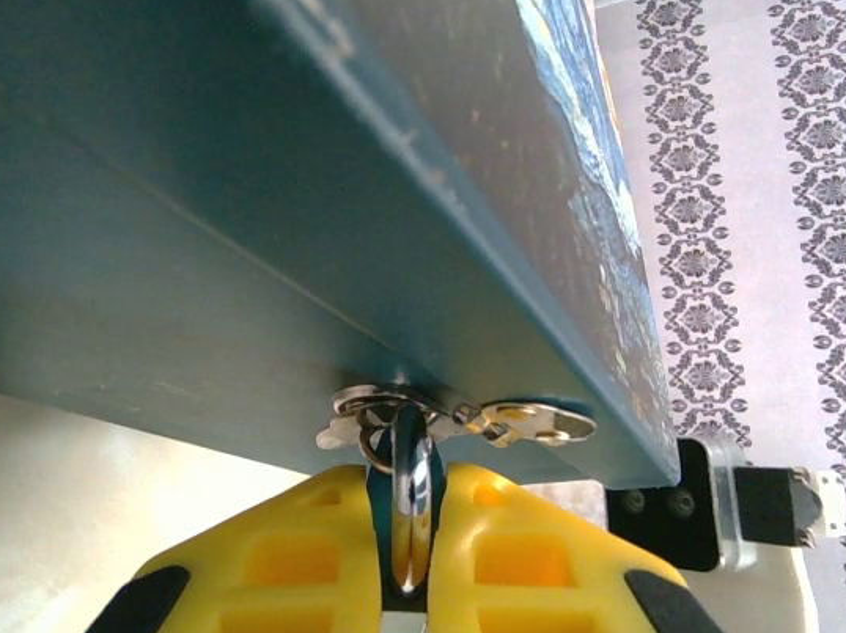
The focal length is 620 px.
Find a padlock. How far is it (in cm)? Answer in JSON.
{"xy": [411, 500], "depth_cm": 7.4}
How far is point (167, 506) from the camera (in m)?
0.12
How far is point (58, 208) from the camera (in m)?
0.05
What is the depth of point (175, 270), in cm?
5.8
